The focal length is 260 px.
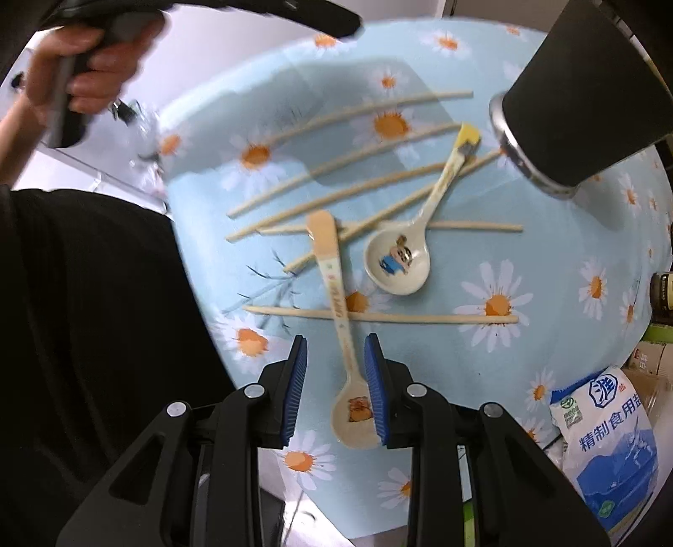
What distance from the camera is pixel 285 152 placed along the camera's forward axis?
0.566 ft

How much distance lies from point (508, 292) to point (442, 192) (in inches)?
3.40

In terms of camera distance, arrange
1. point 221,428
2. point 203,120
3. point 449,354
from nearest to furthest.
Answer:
point 221,428 → point 449,354 → point 203,120

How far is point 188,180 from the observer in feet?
0.583

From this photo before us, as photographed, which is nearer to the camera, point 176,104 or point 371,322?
point 371,322

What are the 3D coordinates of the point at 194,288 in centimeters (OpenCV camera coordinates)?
(-10.3, 0.7, 17.2)

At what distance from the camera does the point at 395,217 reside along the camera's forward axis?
0.164 meters

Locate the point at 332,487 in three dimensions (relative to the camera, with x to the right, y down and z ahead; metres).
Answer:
(0.000, 0.167, 0.157)

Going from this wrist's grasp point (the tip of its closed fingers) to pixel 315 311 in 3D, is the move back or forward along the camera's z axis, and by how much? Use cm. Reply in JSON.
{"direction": "forward", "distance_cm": 3.5}

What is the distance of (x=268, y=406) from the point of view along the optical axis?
7.4cm

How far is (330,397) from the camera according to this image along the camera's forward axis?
16.2 cm

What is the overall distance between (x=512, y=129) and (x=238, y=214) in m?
0.229

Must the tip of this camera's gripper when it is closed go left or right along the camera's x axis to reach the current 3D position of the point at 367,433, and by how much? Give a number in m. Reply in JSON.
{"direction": "right", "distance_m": 0.022}

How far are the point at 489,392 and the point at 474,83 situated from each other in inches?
10.70

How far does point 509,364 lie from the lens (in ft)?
0.503

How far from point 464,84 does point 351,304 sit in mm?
227

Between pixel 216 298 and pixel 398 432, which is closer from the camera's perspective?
pixel 398 432

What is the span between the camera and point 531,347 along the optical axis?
0.152 m

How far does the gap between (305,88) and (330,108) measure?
3.6cm

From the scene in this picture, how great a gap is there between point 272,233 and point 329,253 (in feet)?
0.147

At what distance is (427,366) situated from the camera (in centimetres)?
15.8

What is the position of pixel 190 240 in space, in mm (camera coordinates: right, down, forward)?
(-109, -30, 174)

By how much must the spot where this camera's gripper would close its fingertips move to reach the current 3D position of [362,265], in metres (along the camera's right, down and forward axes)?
(0.017, -0.045, 0.035)

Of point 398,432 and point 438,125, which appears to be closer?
point 398,432

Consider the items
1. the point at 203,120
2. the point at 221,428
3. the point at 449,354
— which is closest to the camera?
the point at 221,428

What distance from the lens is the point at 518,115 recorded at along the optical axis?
0.132 m

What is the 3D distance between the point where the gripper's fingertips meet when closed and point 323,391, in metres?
0.051
